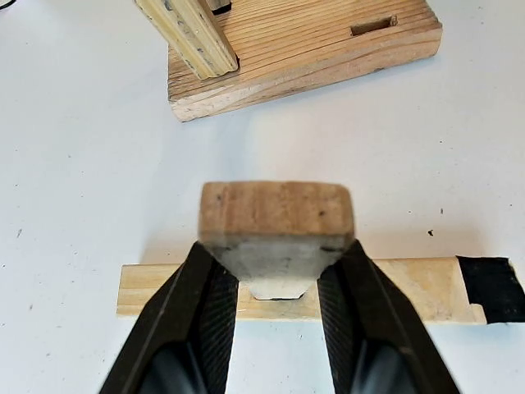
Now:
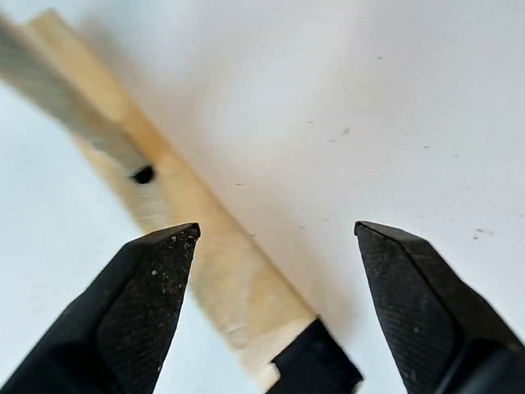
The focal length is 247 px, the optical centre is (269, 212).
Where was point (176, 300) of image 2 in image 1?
on the gripper
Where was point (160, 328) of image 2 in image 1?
on the gripper
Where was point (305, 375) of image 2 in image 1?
on the gripper
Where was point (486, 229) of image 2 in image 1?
out of view
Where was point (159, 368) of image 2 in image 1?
on the gripper
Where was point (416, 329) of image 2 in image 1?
on the gripper
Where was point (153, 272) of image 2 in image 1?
on the gripper
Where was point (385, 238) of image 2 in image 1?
on the gripper
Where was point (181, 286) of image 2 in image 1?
on the gripper
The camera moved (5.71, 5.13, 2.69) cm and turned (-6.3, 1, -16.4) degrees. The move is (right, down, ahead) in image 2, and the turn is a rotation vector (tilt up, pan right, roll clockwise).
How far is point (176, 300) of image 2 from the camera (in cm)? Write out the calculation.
Match in image 1: it moves with the camera, so can't triangulate
Estimated depth ≈ 8.2 cm
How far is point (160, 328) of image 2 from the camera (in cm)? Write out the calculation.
Match in image 1: it moves with the camera, so can't triangulate
Estimated depth ≈ 7.1 cm
